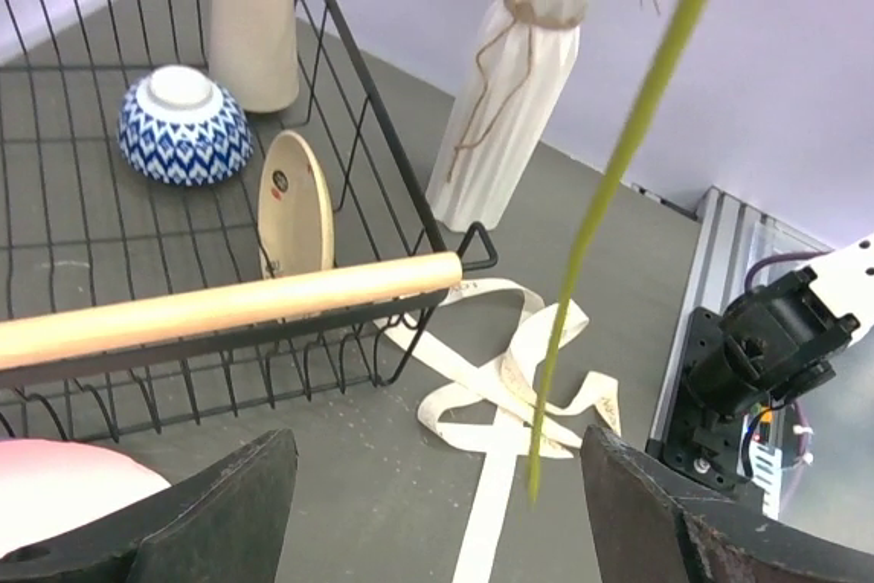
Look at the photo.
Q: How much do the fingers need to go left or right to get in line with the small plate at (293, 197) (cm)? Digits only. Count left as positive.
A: +11.5
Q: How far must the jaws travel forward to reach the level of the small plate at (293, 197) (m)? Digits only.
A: 0.328
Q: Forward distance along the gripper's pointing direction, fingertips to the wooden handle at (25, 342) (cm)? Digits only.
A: 7.7
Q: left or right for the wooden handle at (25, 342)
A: left
